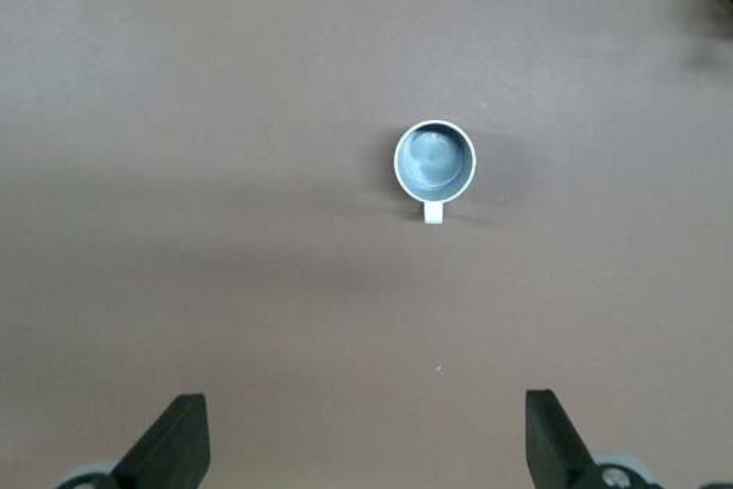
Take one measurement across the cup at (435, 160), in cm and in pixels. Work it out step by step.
True size ≈ 8.9 cm
Opposite edges: (410, 195), (459, 128)
Size in the image = √((459 − 410)² + (195 − 128)²) = 83 px
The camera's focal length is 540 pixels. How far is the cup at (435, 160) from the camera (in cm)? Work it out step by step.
Distance = focal length × true size ÷ size in the image = 540 × 8.9 ÷ 83 = 57.9 cm
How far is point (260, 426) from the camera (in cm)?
69.3
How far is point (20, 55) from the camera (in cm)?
64.0
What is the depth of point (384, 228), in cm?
65.1
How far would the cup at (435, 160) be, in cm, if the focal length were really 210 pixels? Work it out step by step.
Distance = focal length × true size ÷ size in the image = 210 × 8.9 ÷ 83 = 22.5 cm
